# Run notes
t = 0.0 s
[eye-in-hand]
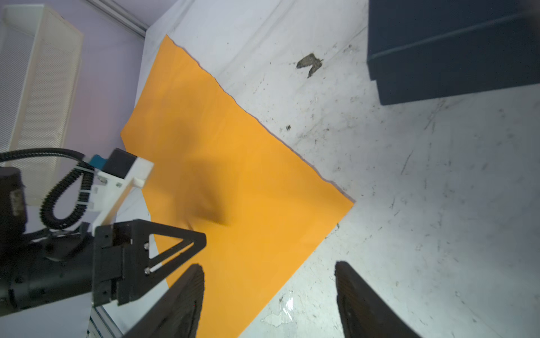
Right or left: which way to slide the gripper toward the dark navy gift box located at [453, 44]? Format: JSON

{"answer": "right"}

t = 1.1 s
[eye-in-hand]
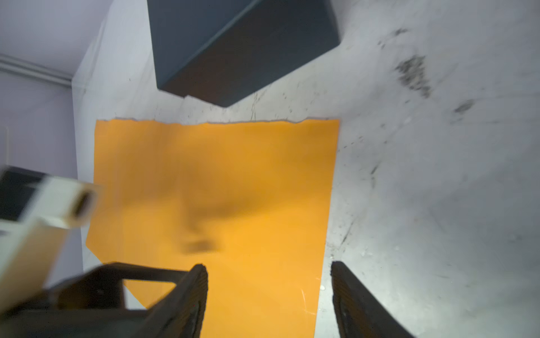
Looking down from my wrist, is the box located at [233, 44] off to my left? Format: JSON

{"answer": true}

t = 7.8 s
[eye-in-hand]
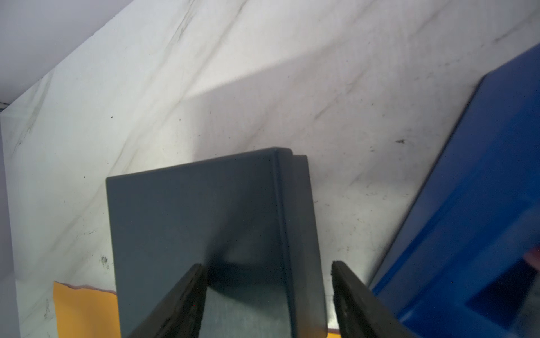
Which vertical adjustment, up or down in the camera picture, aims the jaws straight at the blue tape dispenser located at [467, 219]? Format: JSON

{"answer": "up"}

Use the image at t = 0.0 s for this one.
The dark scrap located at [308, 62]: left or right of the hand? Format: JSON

{"answer": "right"}

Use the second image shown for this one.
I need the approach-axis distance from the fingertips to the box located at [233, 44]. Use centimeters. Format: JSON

{"answer_cm": 8.0}

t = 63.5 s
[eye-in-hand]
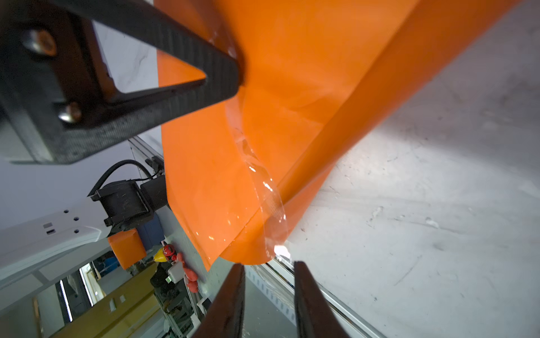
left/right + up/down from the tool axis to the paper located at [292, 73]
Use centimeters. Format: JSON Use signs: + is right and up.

{"right_cm": 1.1, "up_cm": 8.4}

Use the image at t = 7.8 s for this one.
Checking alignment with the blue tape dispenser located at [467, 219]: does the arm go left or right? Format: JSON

{"answer": "right"}

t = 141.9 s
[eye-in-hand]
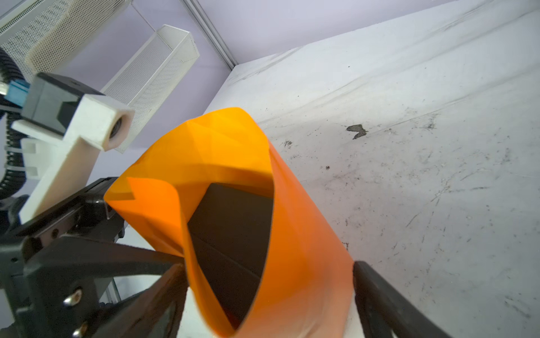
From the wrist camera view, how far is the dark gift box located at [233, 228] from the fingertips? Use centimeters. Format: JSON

{"answer_cm": 7.5}

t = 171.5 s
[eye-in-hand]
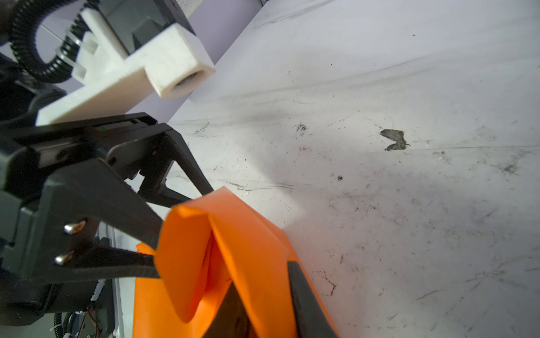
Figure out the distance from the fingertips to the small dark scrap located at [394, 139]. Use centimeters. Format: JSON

{"answer_cm": 20.7}

